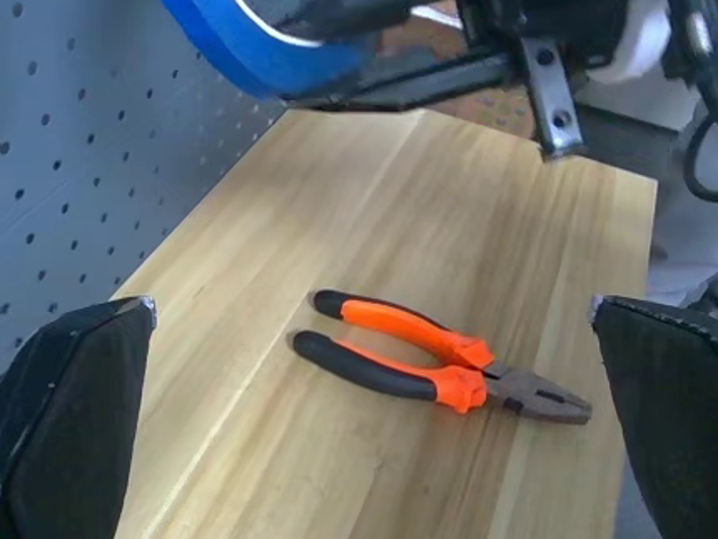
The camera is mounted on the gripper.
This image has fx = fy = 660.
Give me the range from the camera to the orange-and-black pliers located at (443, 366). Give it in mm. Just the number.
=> 358
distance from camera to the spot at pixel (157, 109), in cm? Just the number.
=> 33.3
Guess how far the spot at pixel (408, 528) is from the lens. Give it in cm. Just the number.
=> 29.5
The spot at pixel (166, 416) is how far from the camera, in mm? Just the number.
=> 318
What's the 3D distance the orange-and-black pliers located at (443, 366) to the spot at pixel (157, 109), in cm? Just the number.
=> 20.2
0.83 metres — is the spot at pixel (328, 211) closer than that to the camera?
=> Yes
